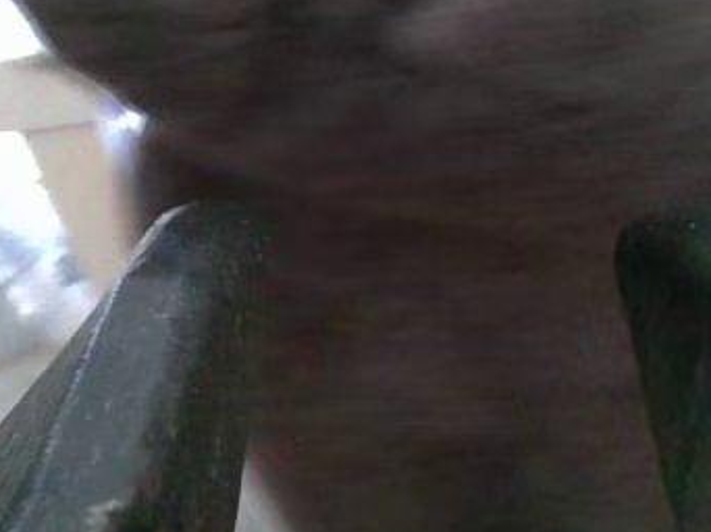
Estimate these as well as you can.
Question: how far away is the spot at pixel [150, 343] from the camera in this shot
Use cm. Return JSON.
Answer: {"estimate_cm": 6.6}

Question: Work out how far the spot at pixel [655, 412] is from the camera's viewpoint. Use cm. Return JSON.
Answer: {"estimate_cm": 9.1}

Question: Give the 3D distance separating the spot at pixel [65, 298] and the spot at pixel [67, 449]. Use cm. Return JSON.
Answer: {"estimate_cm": 81.2}

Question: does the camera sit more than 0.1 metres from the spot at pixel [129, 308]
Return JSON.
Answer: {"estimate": false}

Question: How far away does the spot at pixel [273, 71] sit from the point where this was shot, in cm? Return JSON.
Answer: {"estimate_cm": 11.1}

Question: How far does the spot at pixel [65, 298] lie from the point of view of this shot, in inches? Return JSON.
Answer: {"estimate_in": 32.6}

